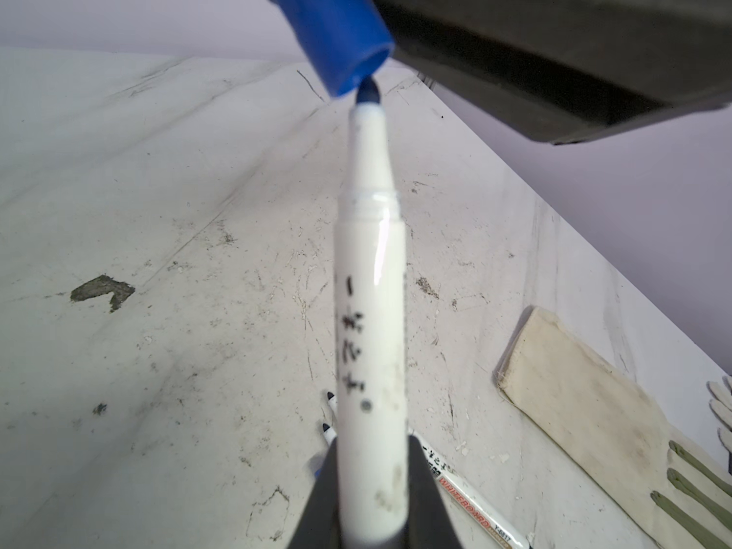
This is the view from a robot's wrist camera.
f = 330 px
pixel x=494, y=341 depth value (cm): 32.0
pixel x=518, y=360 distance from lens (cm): 30.8
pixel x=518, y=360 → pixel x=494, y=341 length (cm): 2.6
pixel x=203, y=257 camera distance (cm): 26.2
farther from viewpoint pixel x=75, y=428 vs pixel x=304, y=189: pixel x=304, y=189
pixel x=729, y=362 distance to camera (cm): 48.7
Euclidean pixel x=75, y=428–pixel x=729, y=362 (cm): 77.6
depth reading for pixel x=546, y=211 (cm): 51.8
